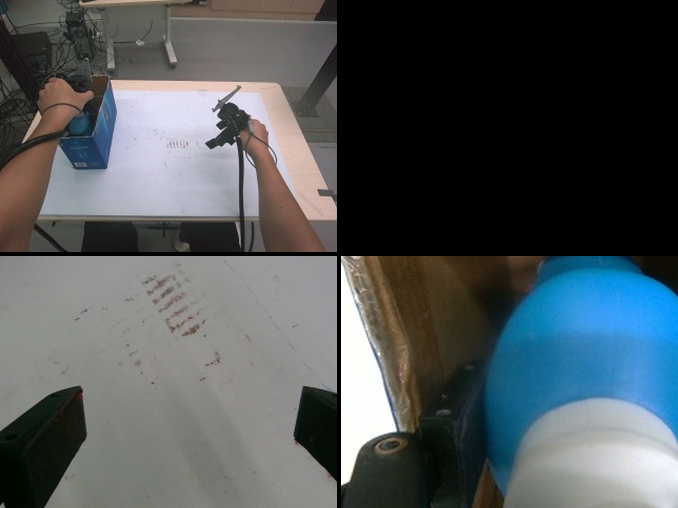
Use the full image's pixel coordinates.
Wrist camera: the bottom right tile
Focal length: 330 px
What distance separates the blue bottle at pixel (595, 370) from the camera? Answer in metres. 0.068
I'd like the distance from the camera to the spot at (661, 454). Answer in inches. 2.1
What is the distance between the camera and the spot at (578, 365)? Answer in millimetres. 69
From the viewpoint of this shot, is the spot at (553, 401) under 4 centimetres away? No.
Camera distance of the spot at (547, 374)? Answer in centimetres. 7.1
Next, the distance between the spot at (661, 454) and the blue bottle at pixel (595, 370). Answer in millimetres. 22
